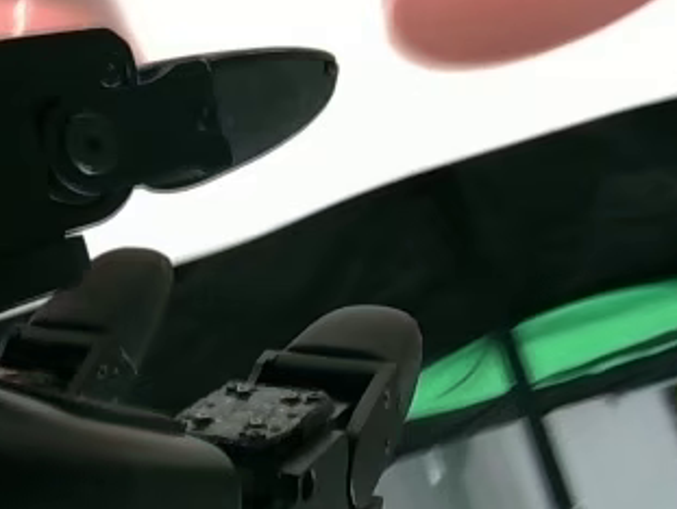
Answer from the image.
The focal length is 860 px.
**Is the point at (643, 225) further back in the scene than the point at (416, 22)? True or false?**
True.

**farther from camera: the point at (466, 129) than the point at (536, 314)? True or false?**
False.

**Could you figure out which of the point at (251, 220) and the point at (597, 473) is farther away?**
The point at (597, 473).

